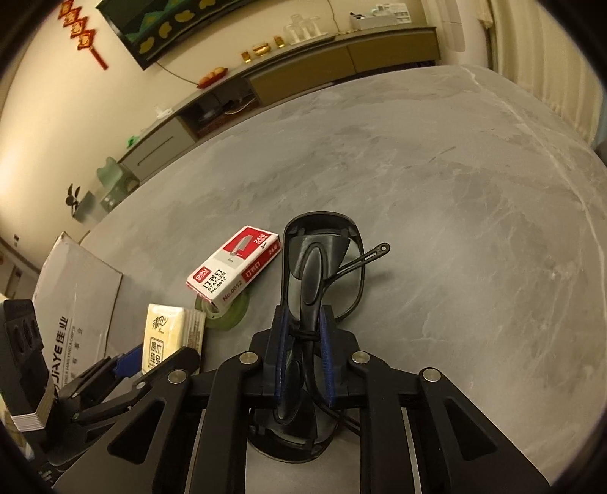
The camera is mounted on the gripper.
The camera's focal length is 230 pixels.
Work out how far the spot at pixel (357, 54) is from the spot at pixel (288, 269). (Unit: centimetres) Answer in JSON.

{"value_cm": 135.1}

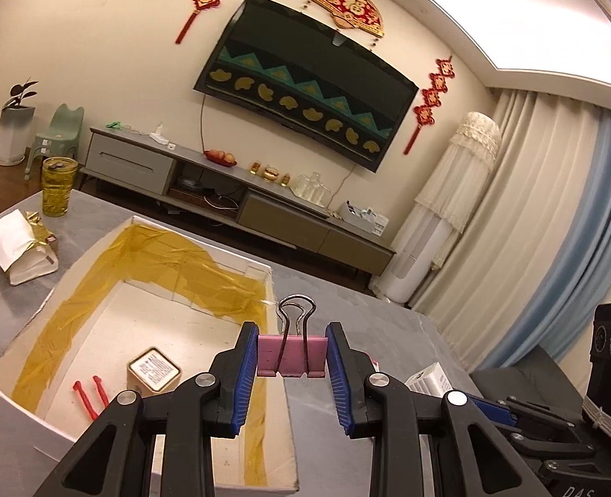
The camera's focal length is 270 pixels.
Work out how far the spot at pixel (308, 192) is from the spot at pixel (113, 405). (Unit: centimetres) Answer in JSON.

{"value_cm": 180.6}

